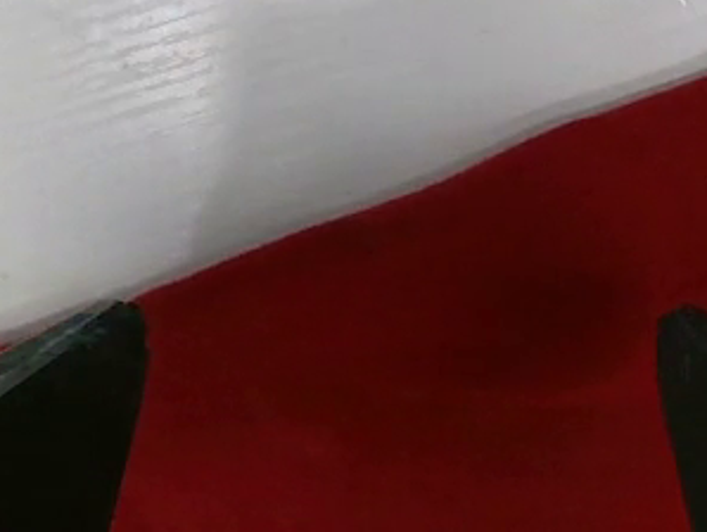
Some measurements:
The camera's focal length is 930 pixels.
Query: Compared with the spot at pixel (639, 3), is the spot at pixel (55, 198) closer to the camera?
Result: No
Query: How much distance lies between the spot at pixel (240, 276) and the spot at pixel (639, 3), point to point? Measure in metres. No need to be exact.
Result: Approx. 0.08 m
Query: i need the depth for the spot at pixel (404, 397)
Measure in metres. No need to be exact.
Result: Approx. 0.18 m
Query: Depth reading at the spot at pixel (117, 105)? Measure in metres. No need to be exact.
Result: Approx. 0.16 m
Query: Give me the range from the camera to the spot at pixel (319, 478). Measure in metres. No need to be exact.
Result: Approx. 0.18 m
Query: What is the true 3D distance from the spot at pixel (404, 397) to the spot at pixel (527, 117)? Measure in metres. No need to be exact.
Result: Approx. 0.06 m
